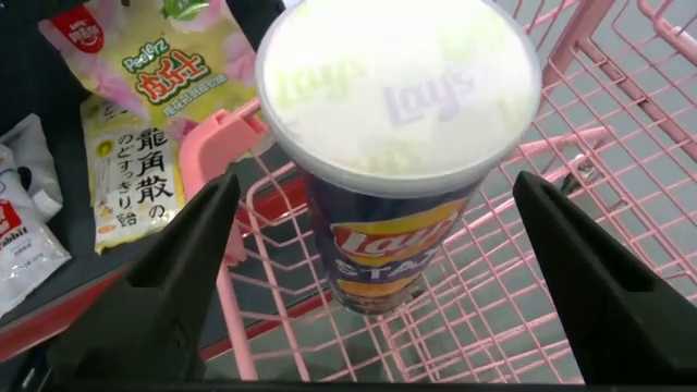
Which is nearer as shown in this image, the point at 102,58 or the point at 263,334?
the point at 102,58

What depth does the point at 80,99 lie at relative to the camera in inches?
21.94

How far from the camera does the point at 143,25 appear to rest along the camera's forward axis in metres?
0.327

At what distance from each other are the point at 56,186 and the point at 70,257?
115mm

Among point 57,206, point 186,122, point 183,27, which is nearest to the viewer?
point 183,27

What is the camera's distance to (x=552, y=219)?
0.100m

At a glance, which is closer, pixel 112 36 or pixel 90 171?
pixel 112 36

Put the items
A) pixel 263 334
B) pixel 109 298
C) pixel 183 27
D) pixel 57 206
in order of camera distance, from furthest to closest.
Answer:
pixel 263 334
pixel 57 206
pixel 183 27
pixel 109 298

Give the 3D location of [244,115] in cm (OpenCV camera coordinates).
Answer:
(-6.2, -5.1, 21.9)

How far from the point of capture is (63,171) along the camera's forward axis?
1.742ft

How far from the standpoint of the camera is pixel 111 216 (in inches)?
17.78

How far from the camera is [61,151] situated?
548mm

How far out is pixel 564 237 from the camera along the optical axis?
95 mm

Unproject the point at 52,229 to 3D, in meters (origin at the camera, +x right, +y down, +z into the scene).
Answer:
(-0.402, 0.039, 0.495)

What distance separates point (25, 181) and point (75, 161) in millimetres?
62

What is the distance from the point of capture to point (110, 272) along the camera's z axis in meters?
0.450

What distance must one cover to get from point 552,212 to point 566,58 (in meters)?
0.343

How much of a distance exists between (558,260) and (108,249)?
51.5 centimetres

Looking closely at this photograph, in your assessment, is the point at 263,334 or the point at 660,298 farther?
the point at 263,334

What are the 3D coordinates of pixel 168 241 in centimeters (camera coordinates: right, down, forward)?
(-4.6, 1.0, 9.3)

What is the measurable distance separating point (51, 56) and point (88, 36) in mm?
239

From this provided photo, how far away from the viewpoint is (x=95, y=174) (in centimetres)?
47.9

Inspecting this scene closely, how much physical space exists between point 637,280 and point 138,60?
1.314 feet
